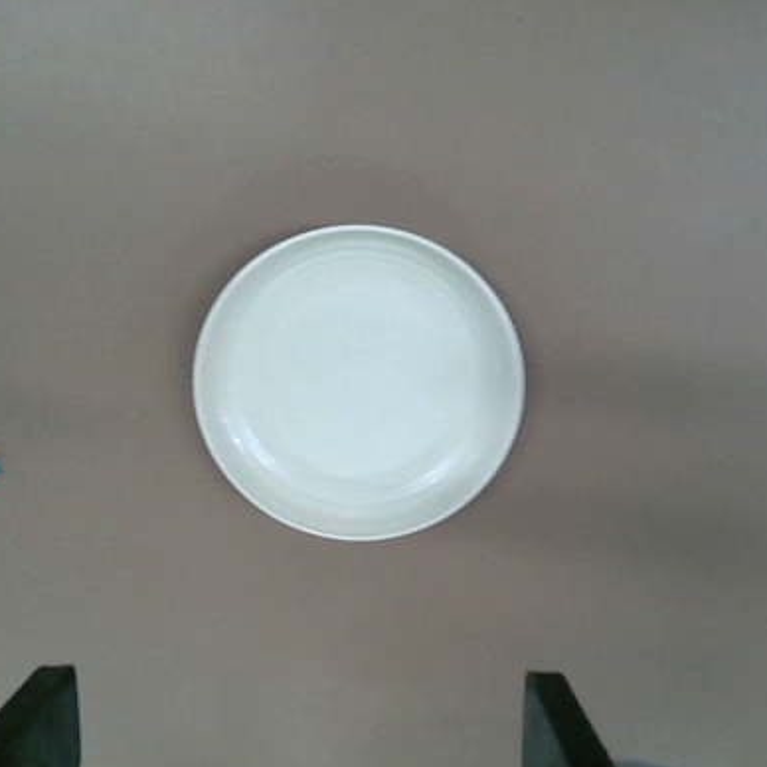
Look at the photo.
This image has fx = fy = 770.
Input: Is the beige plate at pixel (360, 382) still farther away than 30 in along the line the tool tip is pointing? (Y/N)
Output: N
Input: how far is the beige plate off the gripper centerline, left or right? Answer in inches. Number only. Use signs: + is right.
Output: 0.6
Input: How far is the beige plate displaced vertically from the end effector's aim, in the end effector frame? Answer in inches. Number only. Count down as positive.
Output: -1.6
